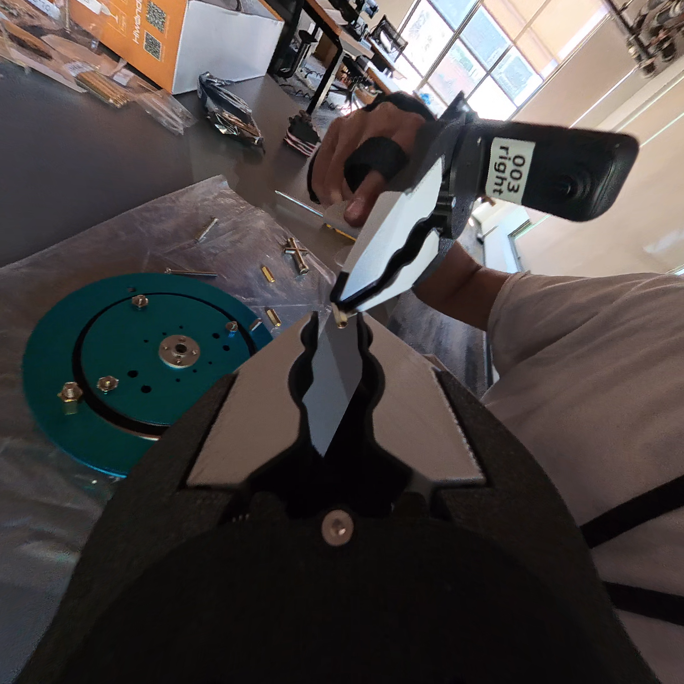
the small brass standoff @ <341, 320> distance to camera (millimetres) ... 148
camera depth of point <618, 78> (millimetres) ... 4010
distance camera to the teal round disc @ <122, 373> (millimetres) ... 139
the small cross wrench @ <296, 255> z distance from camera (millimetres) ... 306
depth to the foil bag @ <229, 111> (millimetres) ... 353
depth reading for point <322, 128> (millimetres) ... 3001
